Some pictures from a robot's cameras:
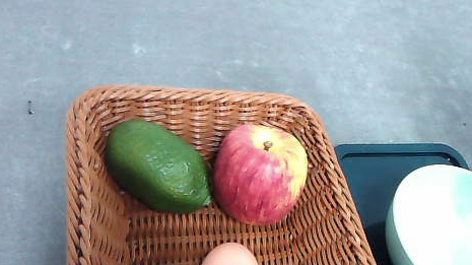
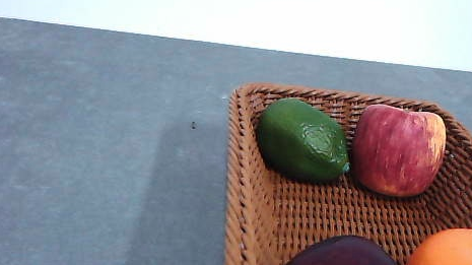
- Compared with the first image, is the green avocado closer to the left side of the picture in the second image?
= no
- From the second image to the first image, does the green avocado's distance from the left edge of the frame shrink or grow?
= shrink
